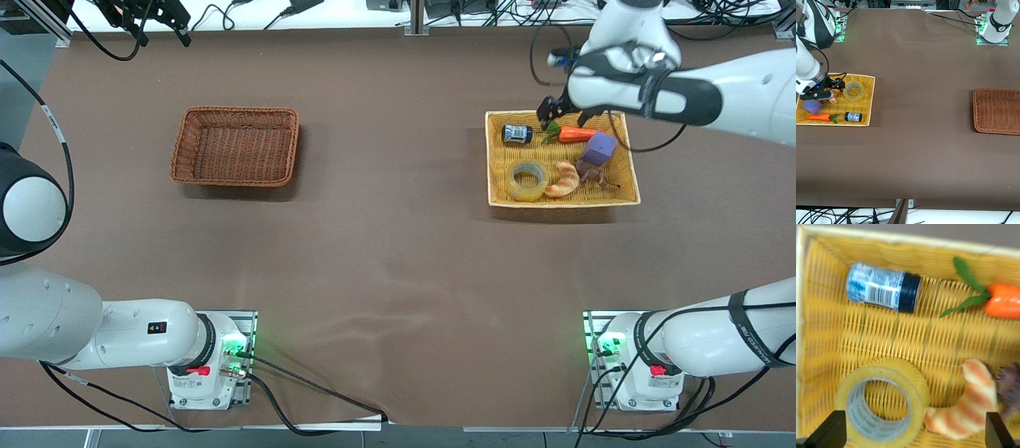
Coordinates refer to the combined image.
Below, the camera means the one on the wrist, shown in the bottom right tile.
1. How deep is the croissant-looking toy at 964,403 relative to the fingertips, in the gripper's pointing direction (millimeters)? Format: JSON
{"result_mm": 140}
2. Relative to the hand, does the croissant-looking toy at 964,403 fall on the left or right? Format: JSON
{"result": "right"}
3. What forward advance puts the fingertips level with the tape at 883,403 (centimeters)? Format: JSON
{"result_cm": 17.3}
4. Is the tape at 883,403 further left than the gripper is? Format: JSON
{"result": true}
